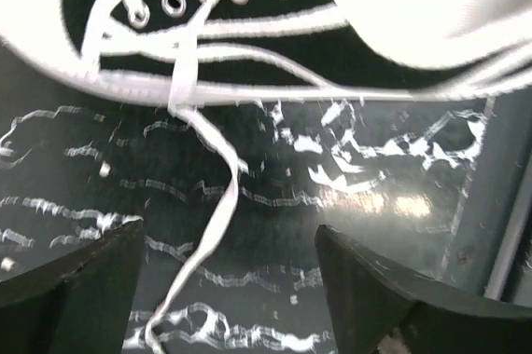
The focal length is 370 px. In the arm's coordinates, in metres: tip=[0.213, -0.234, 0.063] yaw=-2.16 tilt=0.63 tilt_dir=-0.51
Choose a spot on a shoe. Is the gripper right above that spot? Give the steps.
Shoe: pixel (101, 24)
Going straight down, the gripper lands at: (236, 198)
Error right in the picture: about -0.051 m
Error up in the picture: about 0.081 m
Picture right, in the arm's axes = (cos(yaw), sin(yaw)) = (cos(-2.16), sin(-2.16)) = (-0.556, -0.831)
Picture up, in the arm's axes = (-sin(yaw), cos(yaw)) = (0.831, -0.556)
Move = error right * picture right + error up * picture up = -0.051 * (-0.556, -0.831) + 0.081 * (0.831, -0.556) = (0.096, -0.003) m
Target = tip + move = (0.213, -0.234) + (0.096, -0.003) = (0.309, -0.237) m
Length of the move = sqrt(0.096^2 + (-0.003)^2) = 0.096 m
Lined up (within 0.02 m)? 0.096 >= 0.02, so no
